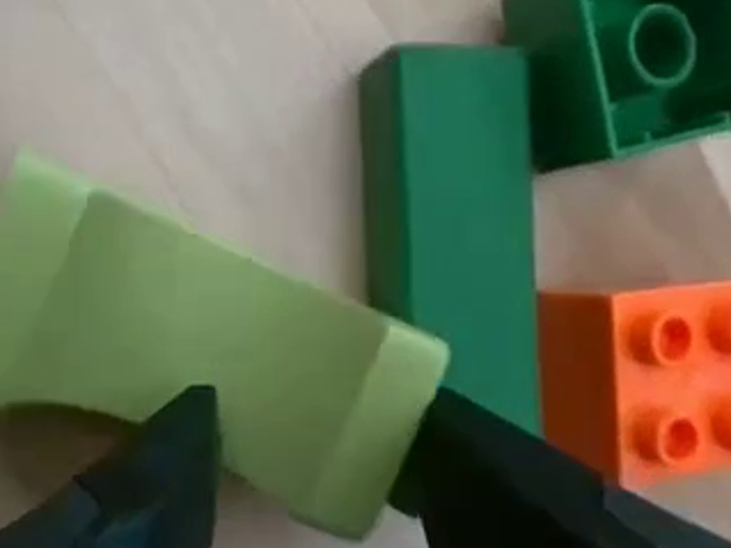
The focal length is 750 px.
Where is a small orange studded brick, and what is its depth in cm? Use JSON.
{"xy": [658, 381], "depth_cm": 12.1}
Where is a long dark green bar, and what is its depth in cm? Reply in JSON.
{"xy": [450, 230], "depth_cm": 11.6}
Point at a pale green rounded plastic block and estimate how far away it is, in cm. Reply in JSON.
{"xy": [184, 363], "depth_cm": 10.4}
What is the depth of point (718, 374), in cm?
12.4
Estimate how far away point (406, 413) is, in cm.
9.9
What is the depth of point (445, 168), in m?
0.116
